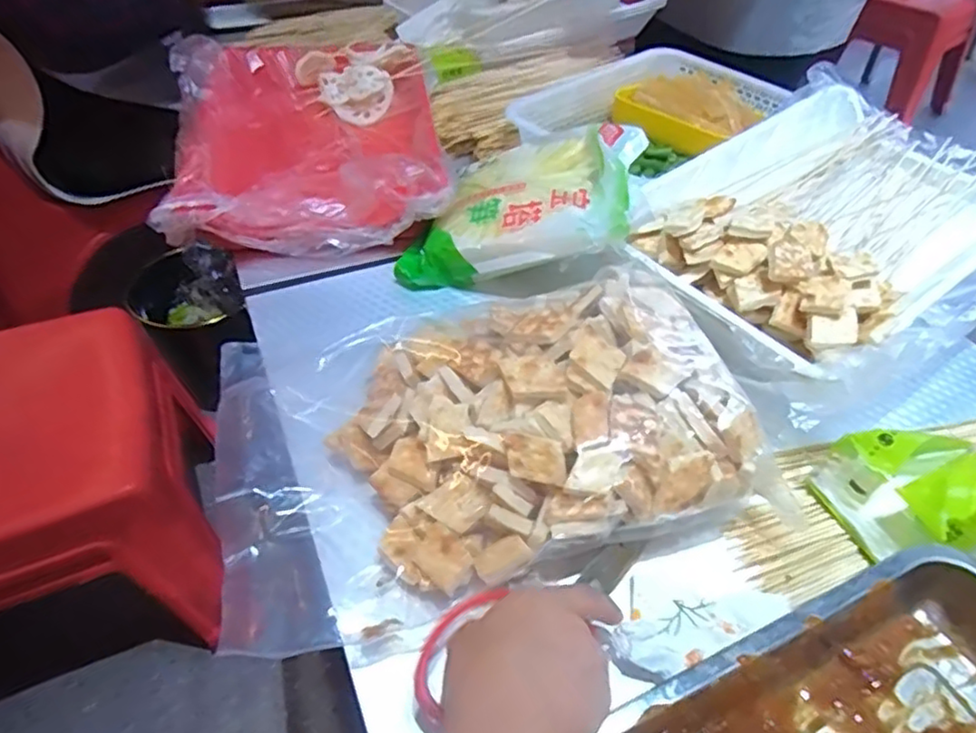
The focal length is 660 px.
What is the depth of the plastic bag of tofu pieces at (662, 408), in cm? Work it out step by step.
Edges: (216, 468), (774, 468)
Physical size ≈ 40.1 cm
Size in pixels = 774 - 216 = 558 px
Depth = focal length · physical size / size in pixels = 660 · 40.1 / 558 = 47.4 cm
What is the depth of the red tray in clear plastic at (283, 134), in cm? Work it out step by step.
Edges: (160, 201), (450, 199)
Physical size ≈ 32.7 cm
Size in pixels = √((450 - 160)² + (201 - 199)²) = 290 px
Depth = focal length · physical size / size in pixels = 660 · 32.7 / 290 = 74.4 cm
